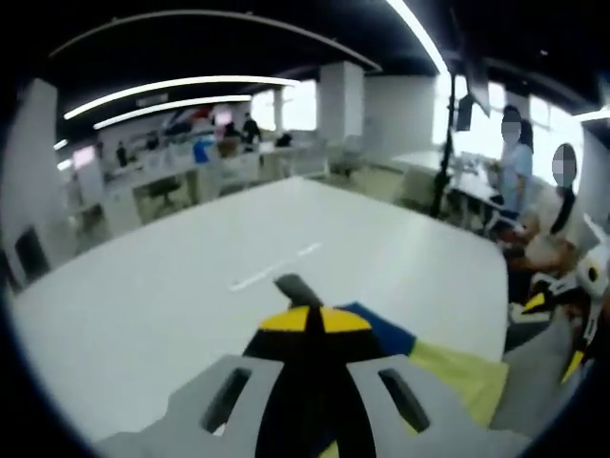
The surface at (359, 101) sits 151.3in from the camera.
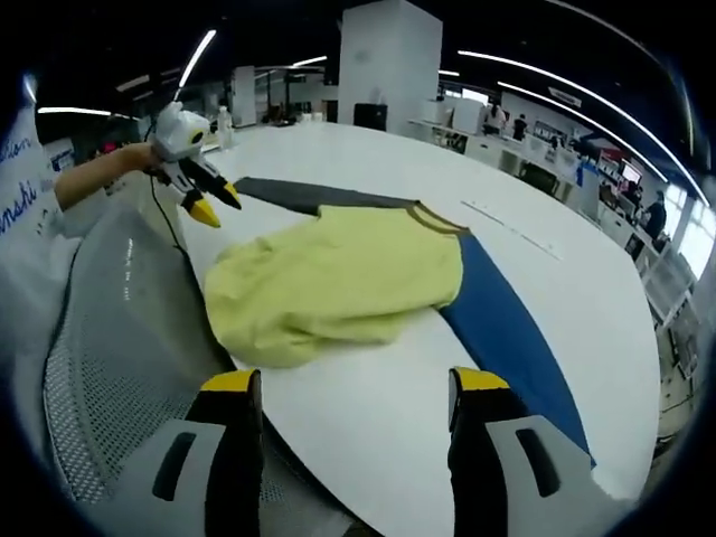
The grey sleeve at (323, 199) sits 18.8in from the camera.
